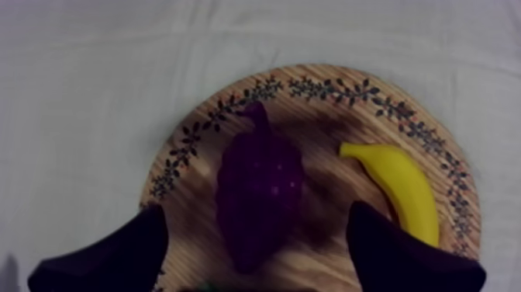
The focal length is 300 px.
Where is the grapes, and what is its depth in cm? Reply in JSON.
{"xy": [260, 190], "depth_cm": 20.5}
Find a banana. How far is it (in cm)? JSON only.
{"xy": [404, 190], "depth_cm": 21.2}
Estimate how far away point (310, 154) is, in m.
0.25
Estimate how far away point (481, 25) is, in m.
0.26
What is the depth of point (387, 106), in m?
0.25
